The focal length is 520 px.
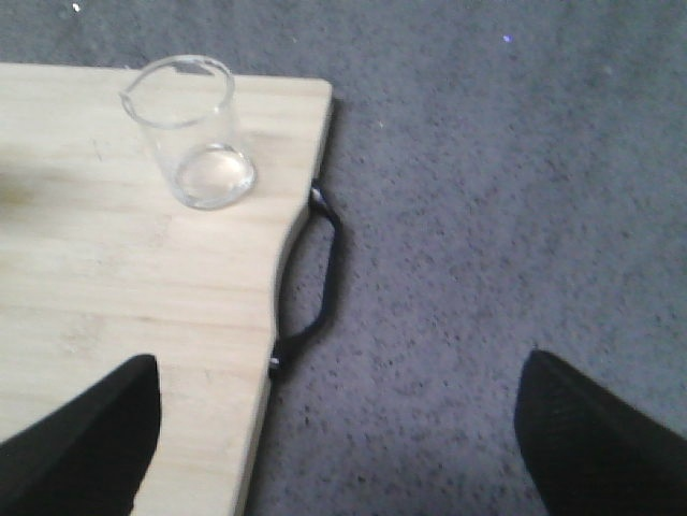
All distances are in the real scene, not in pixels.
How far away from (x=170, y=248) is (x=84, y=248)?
0.041 metres

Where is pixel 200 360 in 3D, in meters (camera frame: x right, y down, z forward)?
(-0.061, 0.047, 0.218)

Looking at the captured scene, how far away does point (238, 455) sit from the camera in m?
0.195

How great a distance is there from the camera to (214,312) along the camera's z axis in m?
0.232

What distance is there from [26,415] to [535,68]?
1.129 feet

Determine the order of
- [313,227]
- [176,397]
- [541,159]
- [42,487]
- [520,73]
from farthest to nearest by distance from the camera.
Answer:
[520,73] → [541,159] → [313,227] → [176,397] → [42,487]

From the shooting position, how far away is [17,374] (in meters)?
0.217

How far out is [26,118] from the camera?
31.1 cm

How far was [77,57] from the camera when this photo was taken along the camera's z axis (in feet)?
1.230

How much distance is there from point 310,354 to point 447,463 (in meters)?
0.073

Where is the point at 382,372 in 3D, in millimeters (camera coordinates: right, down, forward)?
(15, 55, 231)

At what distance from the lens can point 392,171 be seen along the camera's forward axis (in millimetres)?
302

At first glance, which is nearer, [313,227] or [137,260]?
[137,260]

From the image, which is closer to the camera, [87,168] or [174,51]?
[87,168]

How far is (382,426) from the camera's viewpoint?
217mm

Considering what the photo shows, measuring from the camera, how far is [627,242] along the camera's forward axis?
268 millimetres

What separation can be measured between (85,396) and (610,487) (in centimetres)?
8.9

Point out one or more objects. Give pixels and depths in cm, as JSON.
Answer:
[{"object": "black handle", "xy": [332, 271], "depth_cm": 25.2}]
